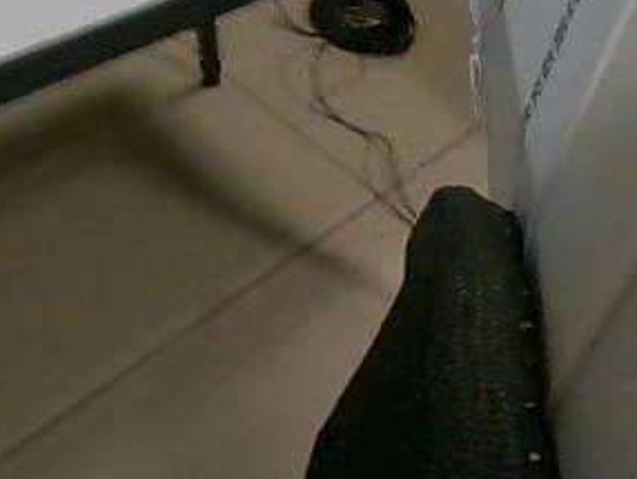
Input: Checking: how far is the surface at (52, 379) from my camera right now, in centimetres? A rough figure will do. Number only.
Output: 100
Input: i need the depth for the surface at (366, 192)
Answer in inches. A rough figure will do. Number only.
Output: 46
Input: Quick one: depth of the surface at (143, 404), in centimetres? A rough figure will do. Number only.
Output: 98
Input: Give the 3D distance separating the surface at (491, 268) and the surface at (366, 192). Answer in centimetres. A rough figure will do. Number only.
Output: 109
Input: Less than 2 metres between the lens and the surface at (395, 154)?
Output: Yes.
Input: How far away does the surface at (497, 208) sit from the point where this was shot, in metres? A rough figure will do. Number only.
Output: 0.08
